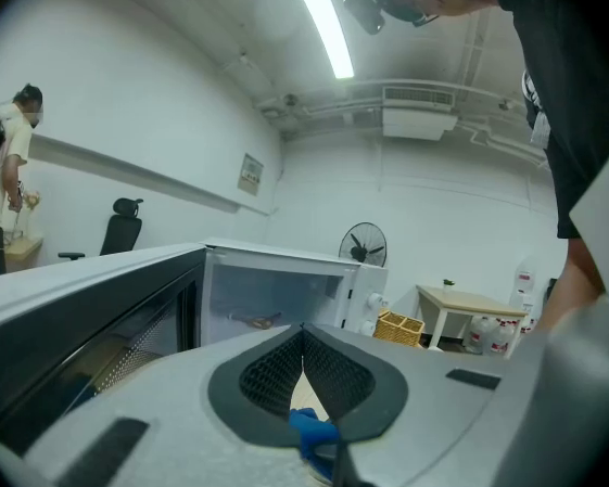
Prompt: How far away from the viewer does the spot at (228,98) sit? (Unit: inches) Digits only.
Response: 64.8

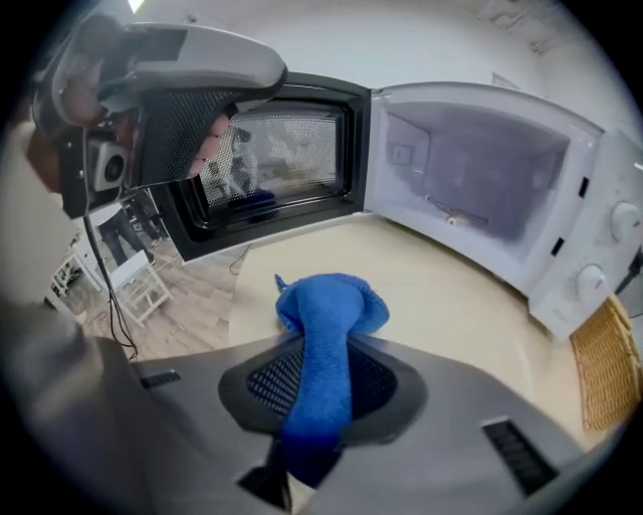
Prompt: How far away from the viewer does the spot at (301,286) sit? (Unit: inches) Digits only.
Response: 4.6

